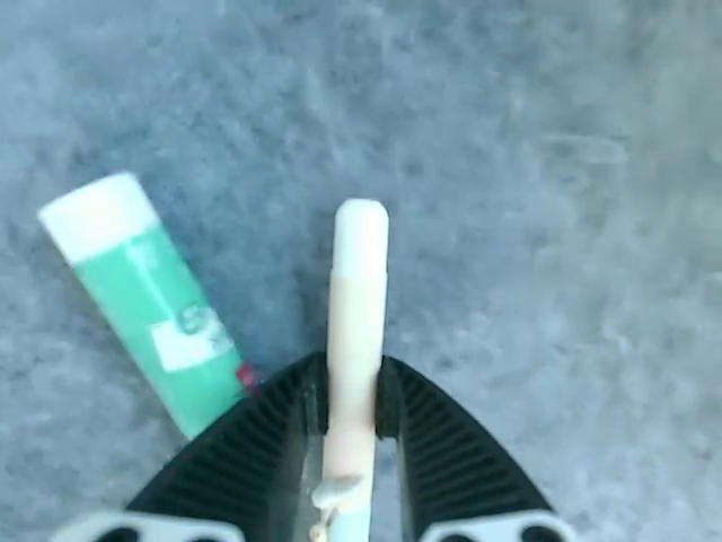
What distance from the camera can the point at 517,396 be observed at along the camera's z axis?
0.130 meters

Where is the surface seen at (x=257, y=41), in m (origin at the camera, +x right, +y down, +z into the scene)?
(-0.024, -0.047, 0.105)

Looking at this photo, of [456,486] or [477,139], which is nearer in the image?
[456,486]

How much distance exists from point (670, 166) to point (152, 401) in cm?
13.3

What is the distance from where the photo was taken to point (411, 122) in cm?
11.2

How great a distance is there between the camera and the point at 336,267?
0.372 feet

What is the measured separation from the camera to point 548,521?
0.076 m

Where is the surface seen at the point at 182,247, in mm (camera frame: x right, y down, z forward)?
(-44, -5, 115)

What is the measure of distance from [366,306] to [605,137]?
67 mm

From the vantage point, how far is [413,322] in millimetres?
124

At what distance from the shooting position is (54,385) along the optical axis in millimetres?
116

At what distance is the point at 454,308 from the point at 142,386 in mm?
76

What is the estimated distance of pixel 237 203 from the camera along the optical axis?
0.113 meters

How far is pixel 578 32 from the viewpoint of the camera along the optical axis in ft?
0.363

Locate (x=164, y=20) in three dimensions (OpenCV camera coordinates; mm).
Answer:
(-42, -50, 103)

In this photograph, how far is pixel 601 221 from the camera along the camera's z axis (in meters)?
0.121

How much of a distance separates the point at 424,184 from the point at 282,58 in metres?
0.040

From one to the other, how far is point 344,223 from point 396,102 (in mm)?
29

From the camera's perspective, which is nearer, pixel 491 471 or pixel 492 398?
pixel 491 471

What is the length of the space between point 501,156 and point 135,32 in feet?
0.266
